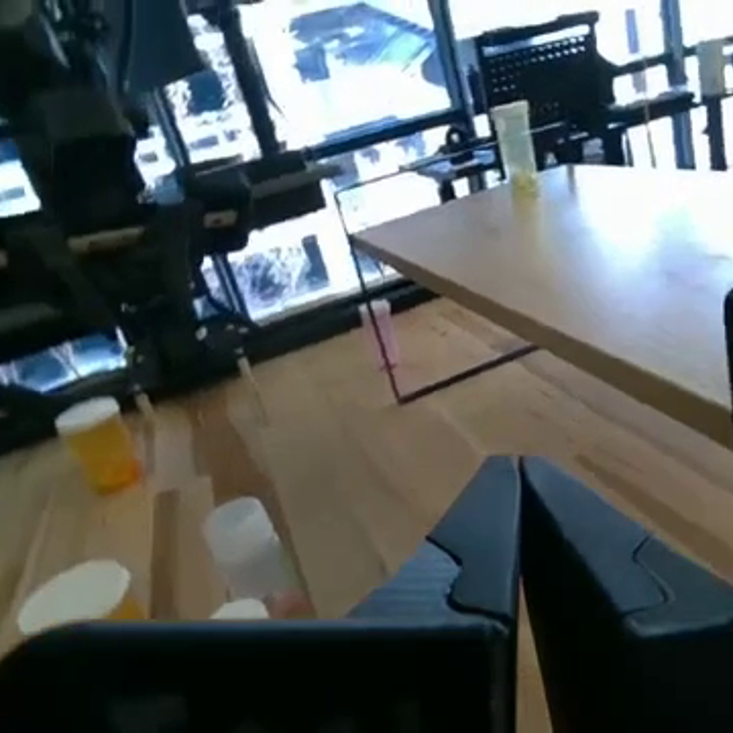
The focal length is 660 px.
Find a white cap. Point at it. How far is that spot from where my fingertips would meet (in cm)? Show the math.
Where the fingertips would meet: pixel (526, 480), depth ≈ 10.9 cm
White cap: pixel (78, 597), depth ≈ 29.5 cm
Forward = object depth - fingertip depth = 29.5 - 10.9 = 18.6 cm
Right of the fingertips ≈ -18.5 cm
Down from the fingertips ≈ 8.5 cm
Total distance = sqrt(forward^2 + right^2 + down^2) = sqrt(18.6^2 + (-18.5)^2 + 8.5^2) = 27.6 cm
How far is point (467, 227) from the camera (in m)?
0.426
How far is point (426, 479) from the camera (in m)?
0.440
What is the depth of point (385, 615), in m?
0.057
